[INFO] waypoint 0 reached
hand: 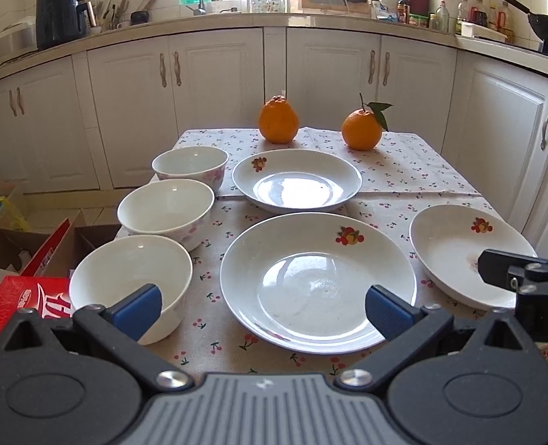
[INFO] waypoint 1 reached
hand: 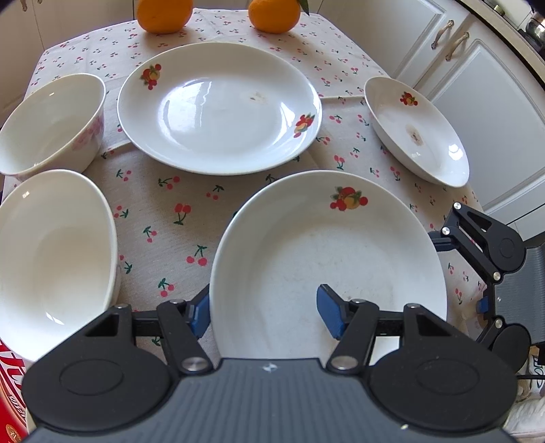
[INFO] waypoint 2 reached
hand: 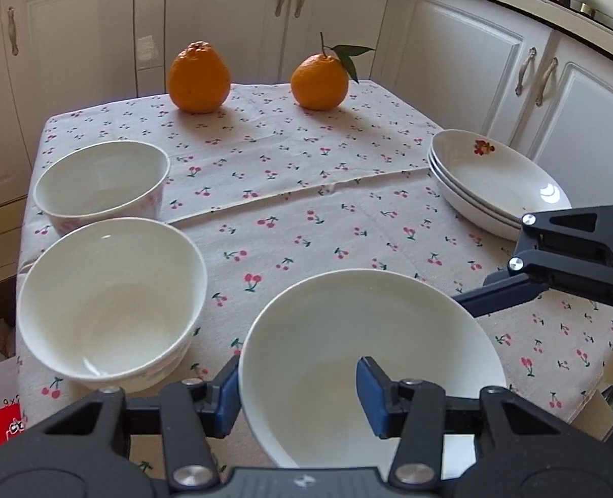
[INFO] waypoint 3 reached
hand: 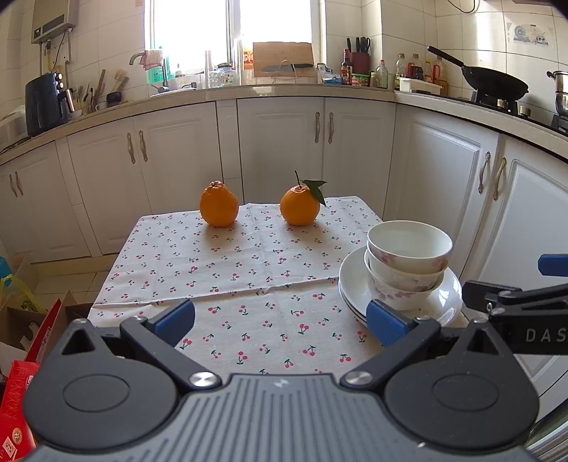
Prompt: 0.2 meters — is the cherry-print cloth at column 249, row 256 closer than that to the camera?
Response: no

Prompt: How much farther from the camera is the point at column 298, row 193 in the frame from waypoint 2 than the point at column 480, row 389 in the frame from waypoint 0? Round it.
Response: 0.30 meters

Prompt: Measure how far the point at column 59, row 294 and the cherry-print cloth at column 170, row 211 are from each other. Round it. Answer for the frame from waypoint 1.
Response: 0.11 meters

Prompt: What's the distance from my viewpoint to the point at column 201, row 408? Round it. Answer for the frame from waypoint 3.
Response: 0.04 meters

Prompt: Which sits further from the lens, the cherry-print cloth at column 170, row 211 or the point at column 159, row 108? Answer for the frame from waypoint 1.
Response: the point at column 159, row 108

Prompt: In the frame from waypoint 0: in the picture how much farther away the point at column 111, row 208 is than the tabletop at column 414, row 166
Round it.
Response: 0.89 meters

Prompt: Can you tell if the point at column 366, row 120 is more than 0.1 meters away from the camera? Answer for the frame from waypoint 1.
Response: yes

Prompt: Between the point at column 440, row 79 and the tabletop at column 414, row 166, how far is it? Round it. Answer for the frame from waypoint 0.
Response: 0.90 meters

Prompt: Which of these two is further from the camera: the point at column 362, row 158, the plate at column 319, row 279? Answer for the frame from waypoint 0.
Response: the point at column 362, row 158

